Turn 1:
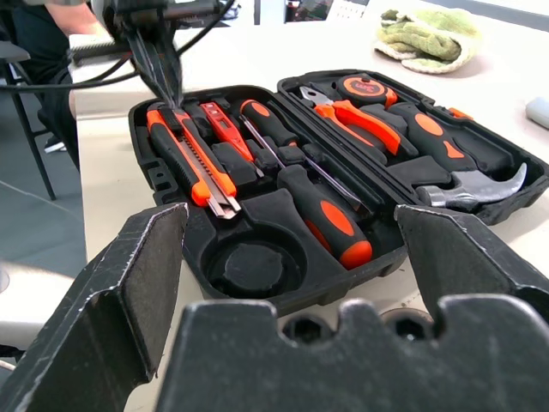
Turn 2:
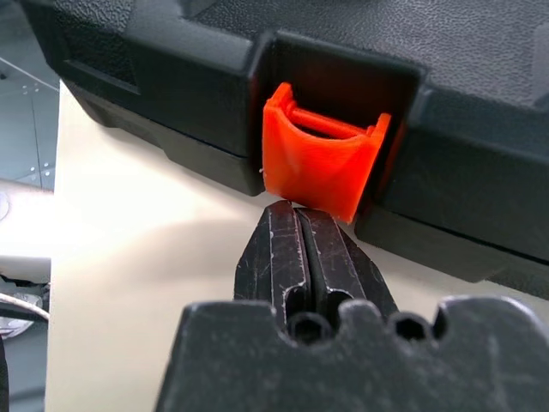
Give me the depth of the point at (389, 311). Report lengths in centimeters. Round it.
6

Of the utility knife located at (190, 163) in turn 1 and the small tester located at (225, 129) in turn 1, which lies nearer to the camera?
utility knife

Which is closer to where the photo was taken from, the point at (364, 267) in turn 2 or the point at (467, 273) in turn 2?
point at (364, 267) in turn 2

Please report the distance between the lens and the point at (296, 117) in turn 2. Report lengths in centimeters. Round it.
8

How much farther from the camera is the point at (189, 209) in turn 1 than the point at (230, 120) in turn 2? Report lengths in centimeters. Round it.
14

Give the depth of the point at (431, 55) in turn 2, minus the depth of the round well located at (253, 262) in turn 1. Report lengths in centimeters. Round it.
-13

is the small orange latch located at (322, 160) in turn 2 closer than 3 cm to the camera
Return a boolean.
false

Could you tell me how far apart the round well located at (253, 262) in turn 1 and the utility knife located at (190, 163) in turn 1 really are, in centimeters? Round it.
9

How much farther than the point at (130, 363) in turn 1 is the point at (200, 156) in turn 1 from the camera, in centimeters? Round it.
20

